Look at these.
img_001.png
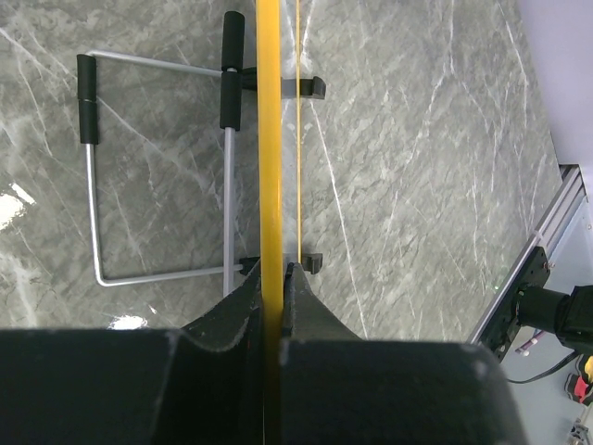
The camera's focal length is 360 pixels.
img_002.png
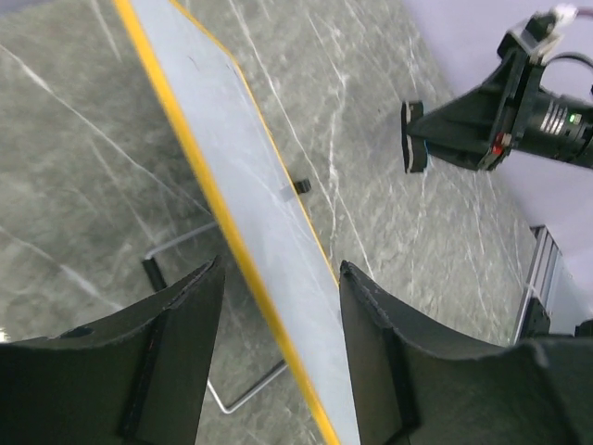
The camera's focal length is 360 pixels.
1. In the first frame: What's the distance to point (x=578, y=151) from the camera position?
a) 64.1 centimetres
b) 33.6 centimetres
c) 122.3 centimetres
a
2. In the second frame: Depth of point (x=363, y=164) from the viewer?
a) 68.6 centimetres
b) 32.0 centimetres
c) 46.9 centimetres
c
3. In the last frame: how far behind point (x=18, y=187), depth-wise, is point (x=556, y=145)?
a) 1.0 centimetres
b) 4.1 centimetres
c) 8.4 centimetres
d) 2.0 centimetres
c
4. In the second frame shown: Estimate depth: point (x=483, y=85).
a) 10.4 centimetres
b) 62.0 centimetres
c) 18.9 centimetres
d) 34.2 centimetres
d
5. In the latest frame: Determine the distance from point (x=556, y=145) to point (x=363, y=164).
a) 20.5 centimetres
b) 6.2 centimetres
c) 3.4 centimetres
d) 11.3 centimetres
a
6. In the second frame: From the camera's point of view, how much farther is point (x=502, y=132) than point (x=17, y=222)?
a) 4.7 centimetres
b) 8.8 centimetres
b
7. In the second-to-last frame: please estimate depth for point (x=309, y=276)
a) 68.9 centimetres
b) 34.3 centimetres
b
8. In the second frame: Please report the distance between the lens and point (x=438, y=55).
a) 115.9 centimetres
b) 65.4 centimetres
b
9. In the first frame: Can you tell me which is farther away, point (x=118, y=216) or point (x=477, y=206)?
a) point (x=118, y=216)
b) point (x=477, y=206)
b
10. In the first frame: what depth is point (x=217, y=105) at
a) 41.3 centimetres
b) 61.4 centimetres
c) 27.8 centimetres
c
